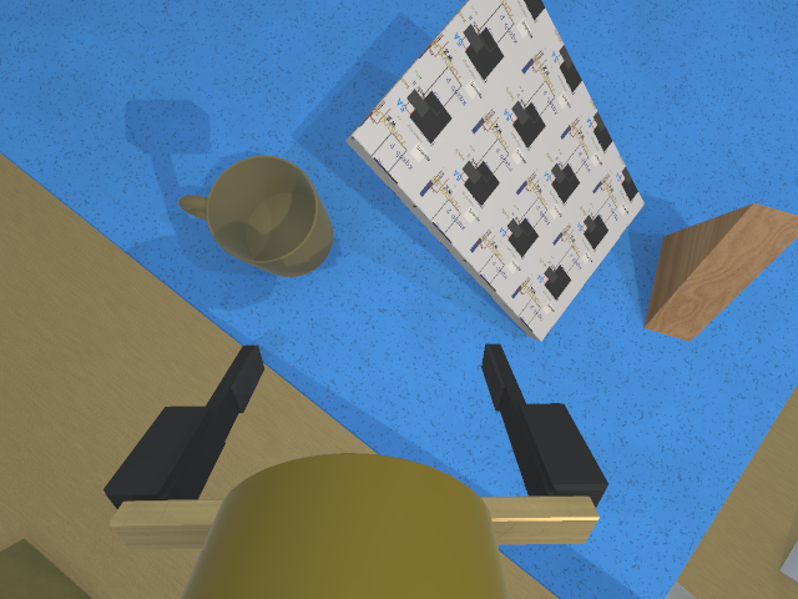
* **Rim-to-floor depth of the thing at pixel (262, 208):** 59 mm
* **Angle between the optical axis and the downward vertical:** 6 degrees
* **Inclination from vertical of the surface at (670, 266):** 0 degrees
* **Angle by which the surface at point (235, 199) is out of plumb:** 1 degree
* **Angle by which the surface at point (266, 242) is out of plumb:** 90 degrees
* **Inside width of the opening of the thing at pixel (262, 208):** 78 mm
